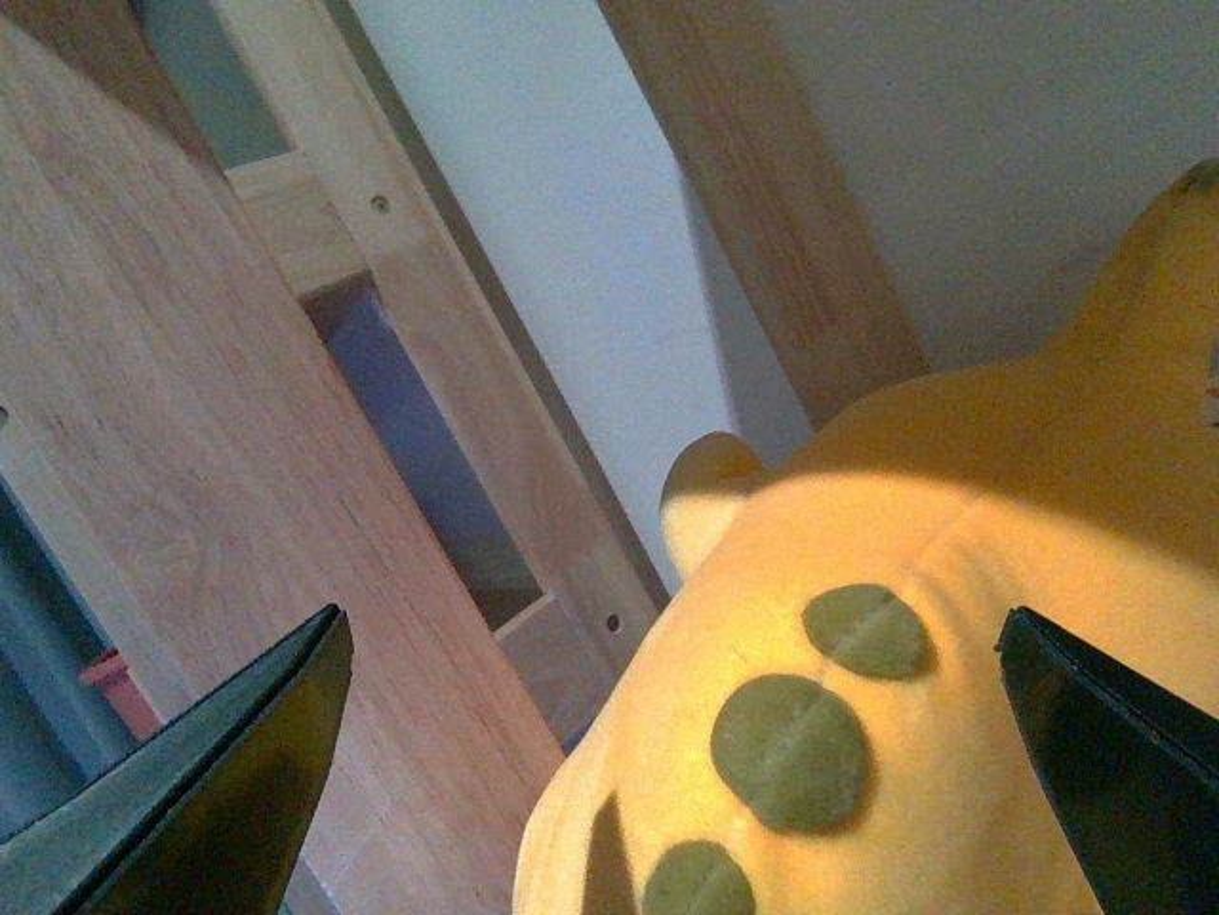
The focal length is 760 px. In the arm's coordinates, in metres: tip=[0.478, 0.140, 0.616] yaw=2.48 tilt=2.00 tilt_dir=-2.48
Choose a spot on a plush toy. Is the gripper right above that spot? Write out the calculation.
Plush toy: at (898, 687)
Where the gripper would land: (798, 886)
Offset right in the picture ≈ 0.027 m
Offset up in the picture ≈ 0.016 m
Picture right, in the arm's axes = (cos(yaw), sin(yaw)) = (cos(2.48), sin(2.48)) = (-0.789, 0.614)
Picture up, in the arm's axes = (-sin(yaw), cos(yaw)) = (-0.614, -0.789)
Move = offset right × picture right + offset up × picture up = 0.027 × (-0.789, 0.614) + 0.016 × (-0.614, -0.789) = (-0.031, 0.004) m
Target = tip + move = (0.478, 0.140) + (-0.031, 0.004) = (0.447, 0.144) m
Length of the move = √((-0.031)² + 0.004²) = 0.031 m
Lined up (within 0.02 m)? 0.031 ≥ 0.02, so no
